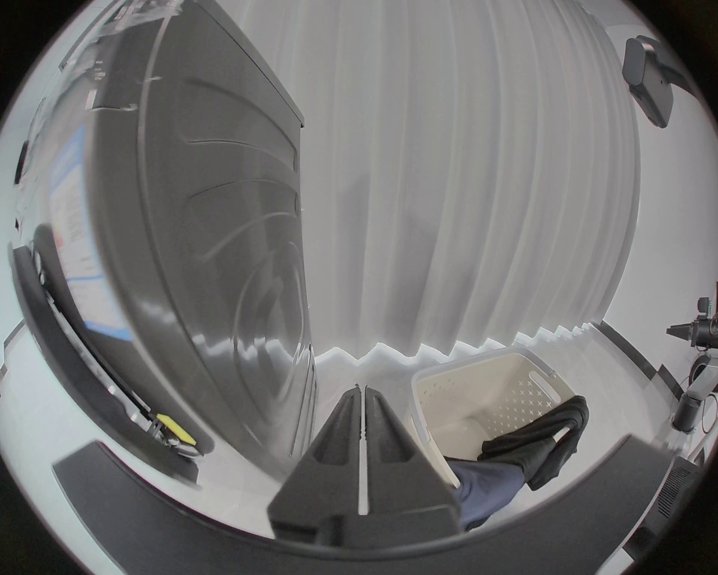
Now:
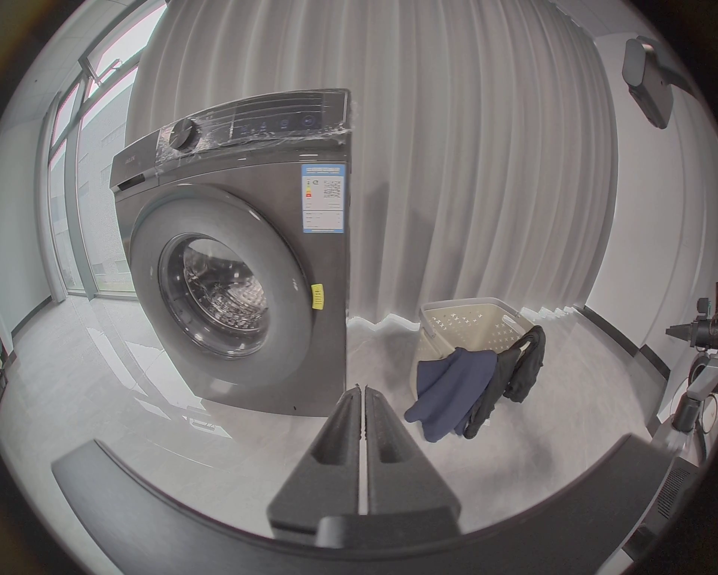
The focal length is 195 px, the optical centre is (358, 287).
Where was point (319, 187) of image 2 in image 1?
out of view
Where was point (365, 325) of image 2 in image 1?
[346, 358]
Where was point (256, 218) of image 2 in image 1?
out of view
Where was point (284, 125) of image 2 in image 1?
out of view
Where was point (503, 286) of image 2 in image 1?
[521, 306]
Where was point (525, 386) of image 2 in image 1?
[548, 478]
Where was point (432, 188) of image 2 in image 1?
[435, 180]
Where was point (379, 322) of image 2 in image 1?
[362, 356]
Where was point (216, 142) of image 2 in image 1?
out of view
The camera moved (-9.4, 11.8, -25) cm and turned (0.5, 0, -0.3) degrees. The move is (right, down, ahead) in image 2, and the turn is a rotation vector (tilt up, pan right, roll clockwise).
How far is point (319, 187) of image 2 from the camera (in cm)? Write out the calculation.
Same point in image 1: out of view, so can't triangulate
Estimated depth ≈ 28.1 cm
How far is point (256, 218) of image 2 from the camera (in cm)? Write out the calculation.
Same point in image 1: out of view, so can't triangulate
Estimated depth ≈ 28.1 cm
